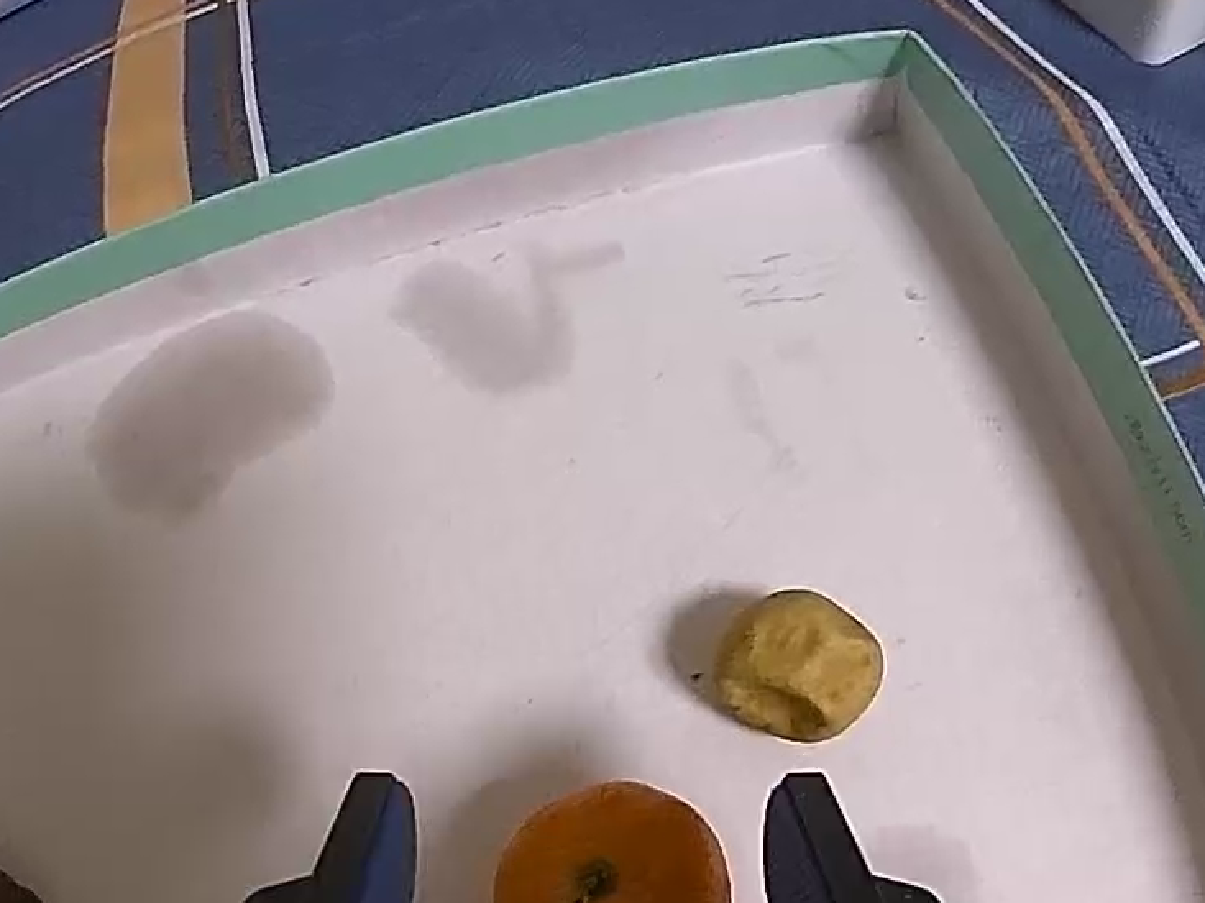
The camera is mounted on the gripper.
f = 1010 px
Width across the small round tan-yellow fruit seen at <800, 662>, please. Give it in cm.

2.5 centimetres

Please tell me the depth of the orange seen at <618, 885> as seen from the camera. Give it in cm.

13.3 centimetres

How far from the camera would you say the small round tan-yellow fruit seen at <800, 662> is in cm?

14.9 centimetres

